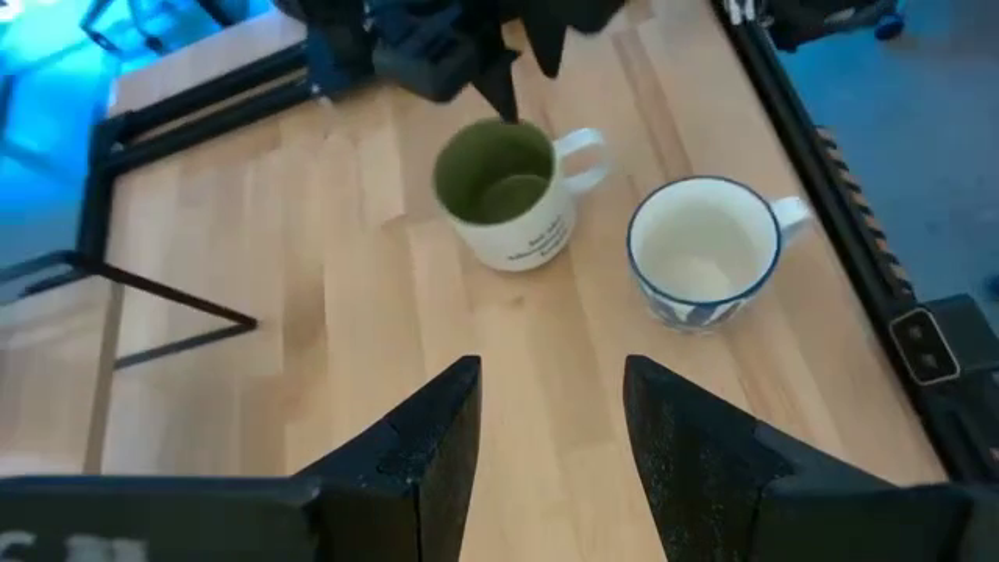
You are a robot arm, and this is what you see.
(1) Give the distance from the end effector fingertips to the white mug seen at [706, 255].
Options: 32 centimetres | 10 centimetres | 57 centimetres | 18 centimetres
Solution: 32 centimetres
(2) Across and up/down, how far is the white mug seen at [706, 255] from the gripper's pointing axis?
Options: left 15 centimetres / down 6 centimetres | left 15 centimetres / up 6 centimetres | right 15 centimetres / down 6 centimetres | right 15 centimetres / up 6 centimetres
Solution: right 15 centimetres / down 6 centimetres
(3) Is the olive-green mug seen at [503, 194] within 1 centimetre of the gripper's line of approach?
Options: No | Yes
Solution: No
